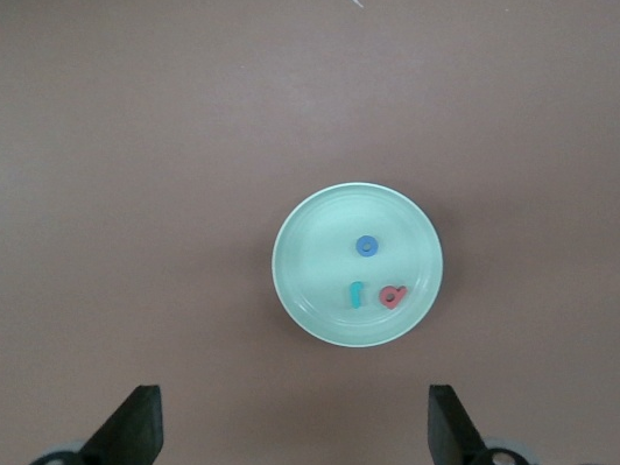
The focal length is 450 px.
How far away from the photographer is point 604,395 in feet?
1.85

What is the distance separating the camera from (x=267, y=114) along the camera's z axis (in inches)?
20.62

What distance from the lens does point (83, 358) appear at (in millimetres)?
594

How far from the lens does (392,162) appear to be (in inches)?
20.68

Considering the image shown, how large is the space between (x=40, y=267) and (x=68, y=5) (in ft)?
1.03

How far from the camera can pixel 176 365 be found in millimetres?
589

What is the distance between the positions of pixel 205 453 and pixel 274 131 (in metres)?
0.43

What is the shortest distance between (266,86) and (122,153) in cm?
18.9

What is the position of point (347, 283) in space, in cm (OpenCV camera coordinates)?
(4.6, 6.2, 54.9)

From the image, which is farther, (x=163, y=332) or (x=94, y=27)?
(x=163, y=332)

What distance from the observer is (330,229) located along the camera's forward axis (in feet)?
1.76

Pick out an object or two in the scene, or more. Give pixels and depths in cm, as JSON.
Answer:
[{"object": "green plate", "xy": [322, 242], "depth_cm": 54.2}]

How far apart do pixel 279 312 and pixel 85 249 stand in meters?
0.25

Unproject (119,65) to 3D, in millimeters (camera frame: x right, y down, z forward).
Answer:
(-220, -193, 523)

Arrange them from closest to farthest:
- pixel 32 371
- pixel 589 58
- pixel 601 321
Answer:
pixel 589 58 < pixel 601 321 < pixel 32 371

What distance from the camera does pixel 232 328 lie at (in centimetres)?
57.5

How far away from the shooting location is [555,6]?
0.48 metres

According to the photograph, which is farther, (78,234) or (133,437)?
(78,234)
